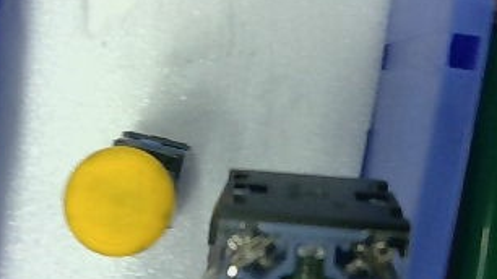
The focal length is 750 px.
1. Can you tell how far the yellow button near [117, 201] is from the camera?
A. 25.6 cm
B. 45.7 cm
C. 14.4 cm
A.
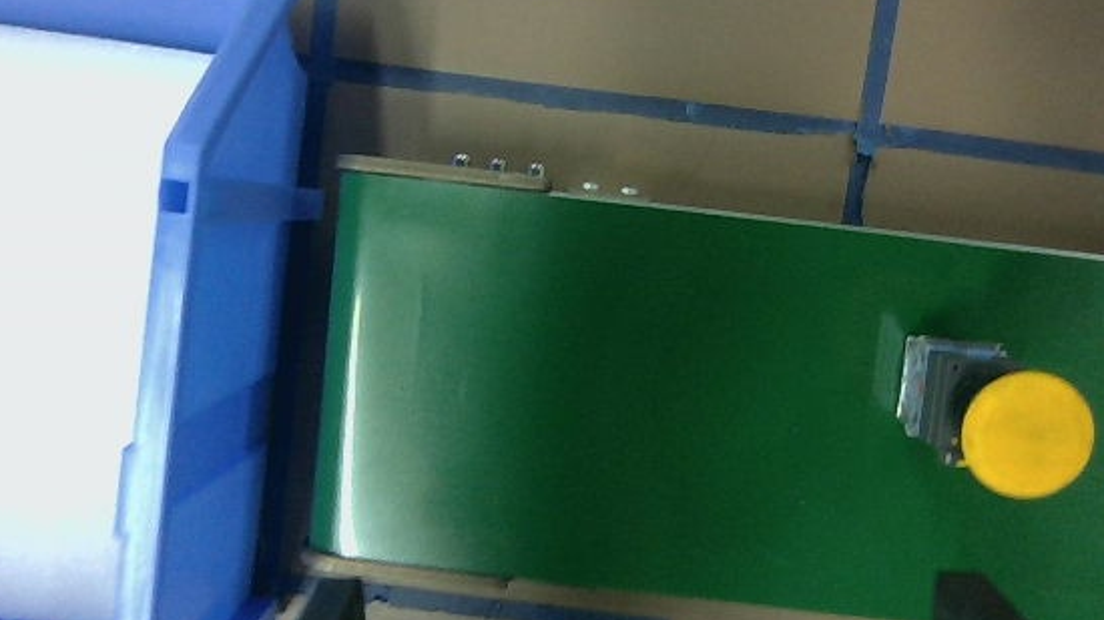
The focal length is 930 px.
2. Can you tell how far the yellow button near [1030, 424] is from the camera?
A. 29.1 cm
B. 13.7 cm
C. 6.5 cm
A.
